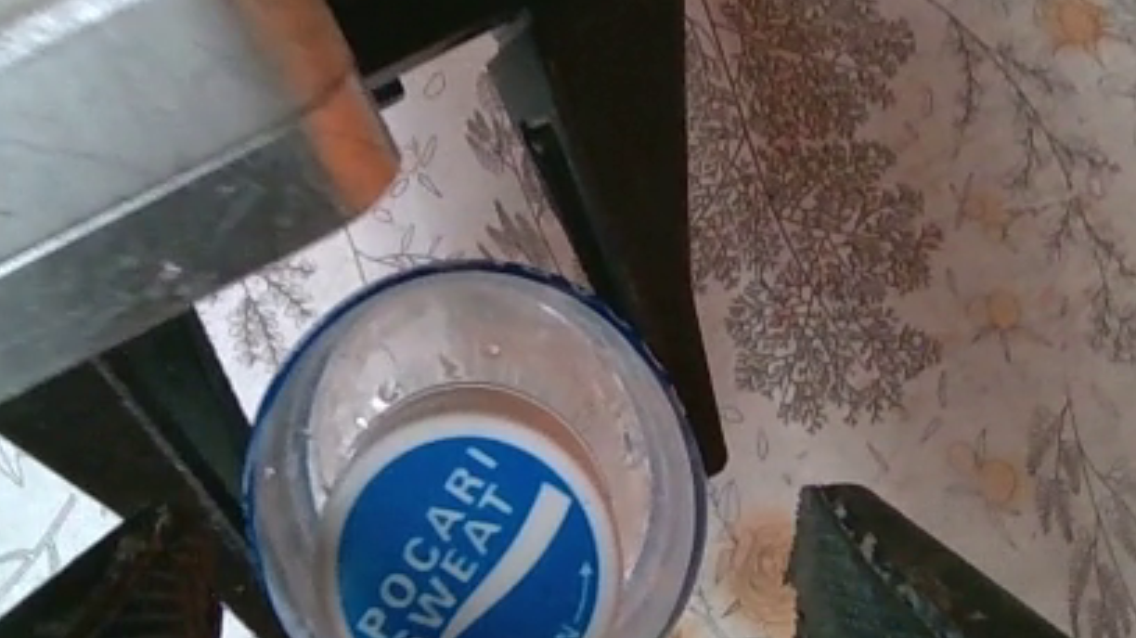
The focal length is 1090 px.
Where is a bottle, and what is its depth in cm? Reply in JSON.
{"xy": [474, 505], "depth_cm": 9.9}
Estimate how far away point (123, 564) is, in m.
0.077
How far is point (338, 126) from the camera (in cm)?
7.4
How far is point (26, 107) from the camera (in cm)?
6.7
